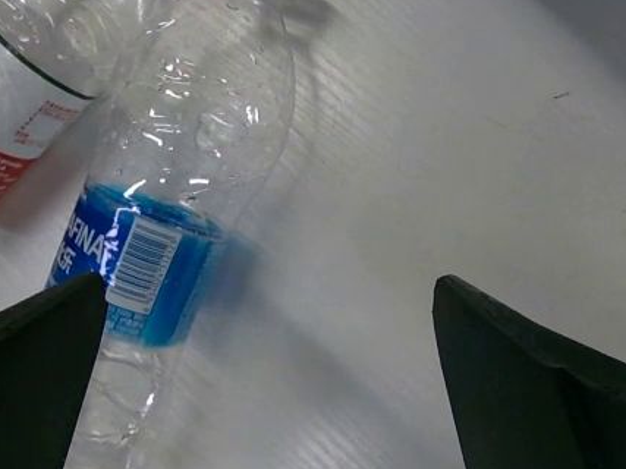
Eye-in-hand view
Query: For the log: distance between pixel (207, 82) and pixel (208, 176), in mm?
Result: around 34 mm
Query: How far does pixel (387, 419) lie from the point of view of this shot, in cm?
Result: around 24.6 cm
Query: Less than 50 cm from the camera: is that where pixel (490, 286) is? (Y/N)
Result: Y
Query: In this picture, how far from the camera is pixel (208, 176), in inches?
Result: around 8.2 in
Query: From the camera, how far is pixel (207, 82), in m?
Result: around 0.204 m
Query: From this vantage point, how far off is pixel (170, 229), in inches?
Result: around 7.7 in
